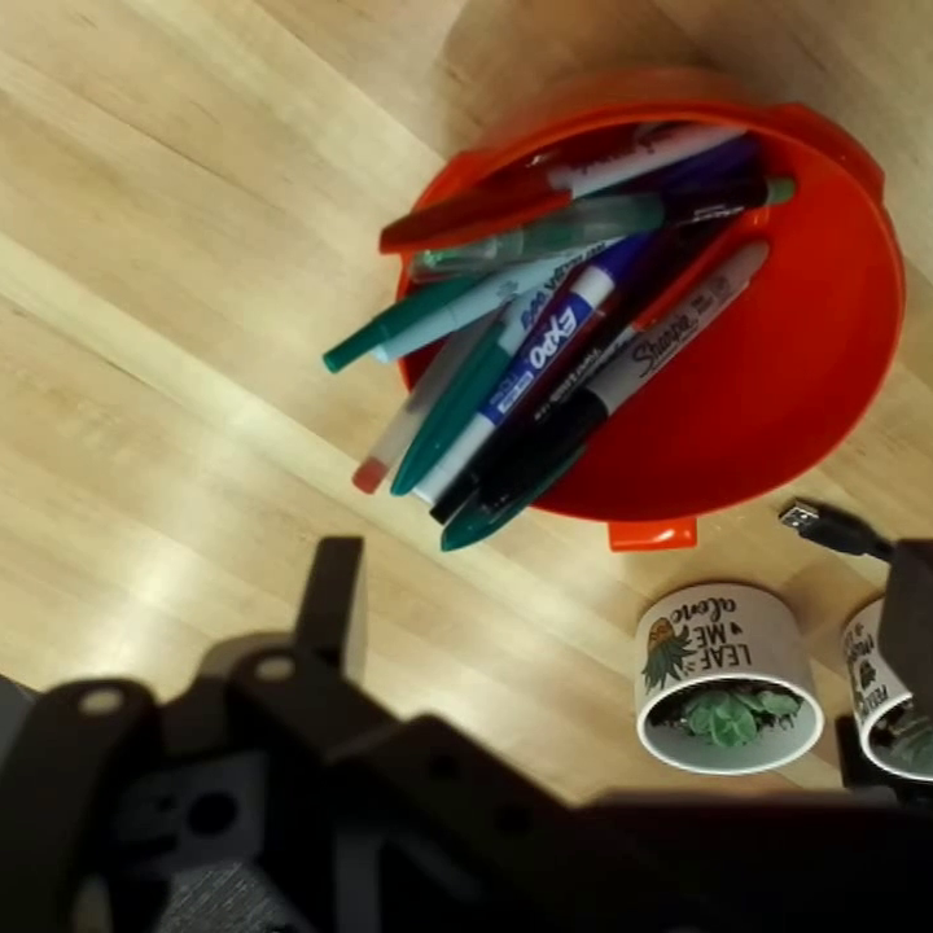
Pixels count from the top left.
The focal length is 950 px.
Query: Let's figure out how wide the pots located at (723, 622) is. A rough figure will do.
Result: Around 0.07 meters, I'd say.
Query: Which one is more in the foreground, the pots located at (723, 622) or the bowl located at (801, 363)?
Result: The bowl is nearer.
